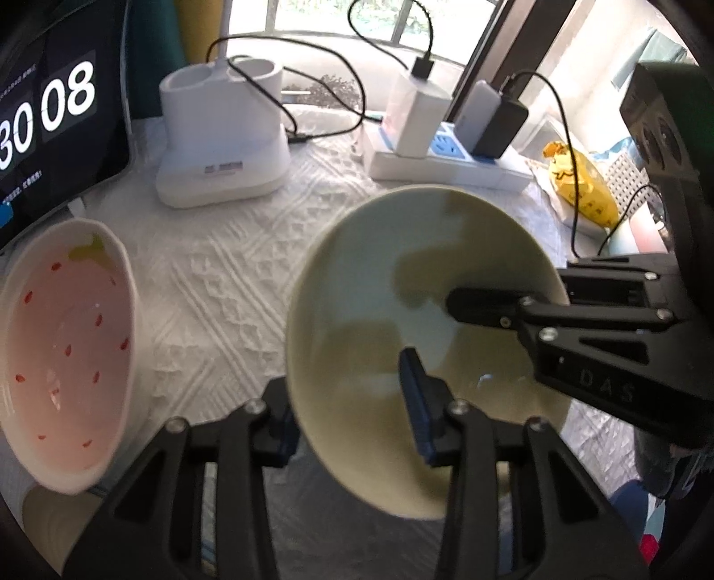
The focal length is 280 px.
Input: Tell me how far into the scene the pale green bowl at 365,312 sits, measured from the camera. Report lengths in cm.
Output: 12.2
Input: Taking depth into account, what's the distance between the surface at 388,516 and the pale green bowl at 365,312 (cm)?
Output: 11.0
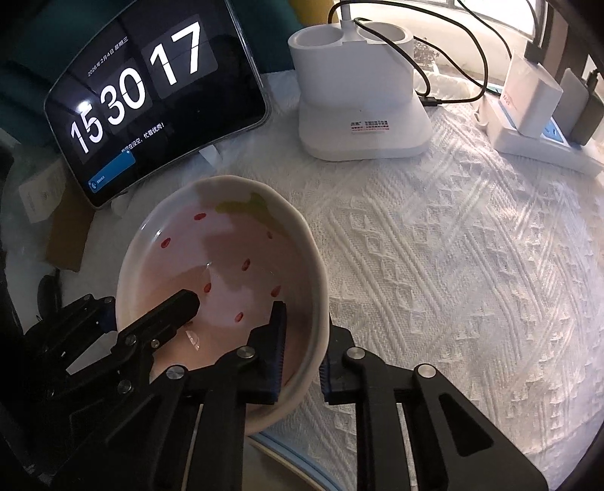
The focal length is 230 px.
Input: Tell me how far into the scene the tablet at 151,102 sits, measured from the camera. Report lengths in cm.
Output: 14.4
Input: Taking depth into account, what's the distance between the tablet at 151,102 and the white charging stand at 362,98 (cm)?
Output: 17.6
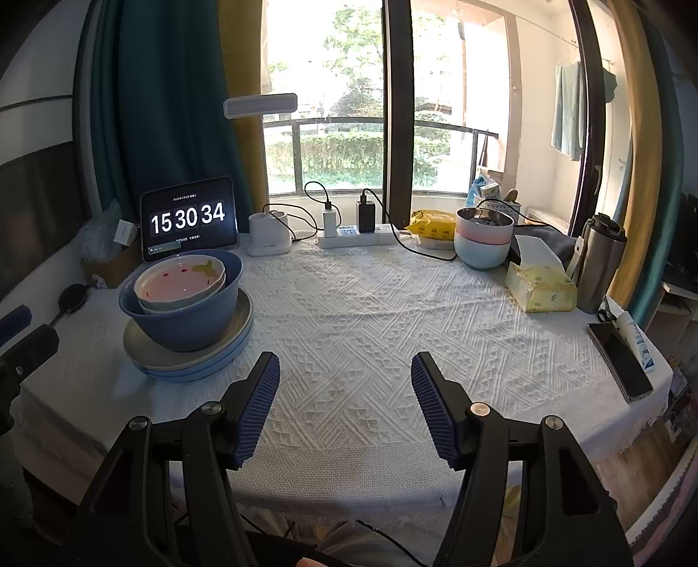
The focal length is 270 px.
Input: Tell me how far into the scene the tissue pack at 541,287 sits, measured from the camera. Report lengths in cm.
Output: 34.8
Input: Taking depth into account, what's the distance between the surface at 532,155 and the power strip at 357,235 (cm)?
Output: 228.3
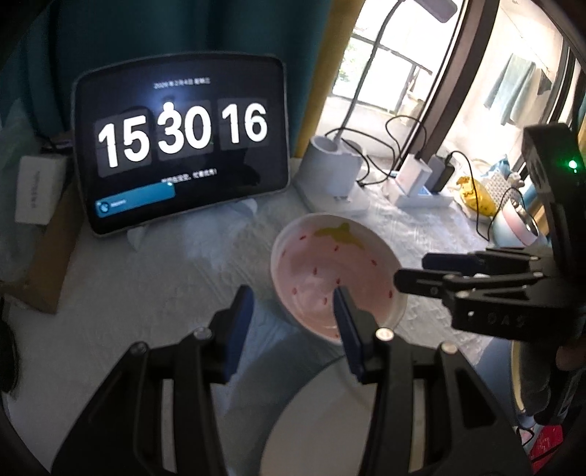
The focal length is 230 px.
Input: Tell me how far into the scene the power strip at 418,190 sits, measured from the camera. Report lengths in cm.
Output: 33.1
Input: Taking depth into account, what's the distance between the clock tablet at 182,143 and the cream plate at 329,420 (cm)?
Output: 29.2
